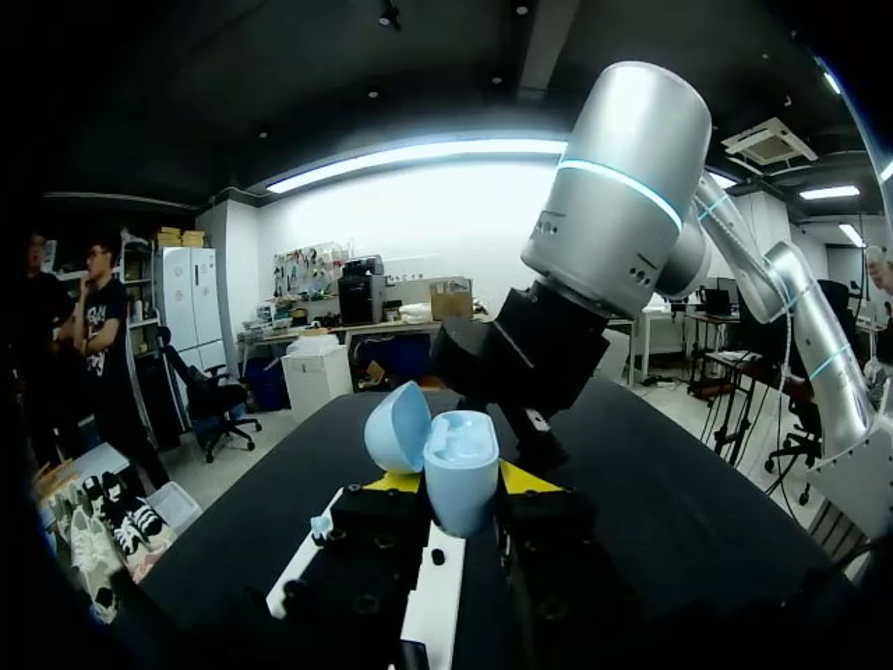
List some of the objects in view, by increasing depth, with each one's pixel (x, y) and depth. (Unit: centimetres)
- white cabinet: [311, 381]; 202.5 cm
- cardboard box: [452, 298]; 242.2 cm
- blue bin: [265, 381]; 248.9 cm
- black coffee machine: [362, 284]; 255.4 cm

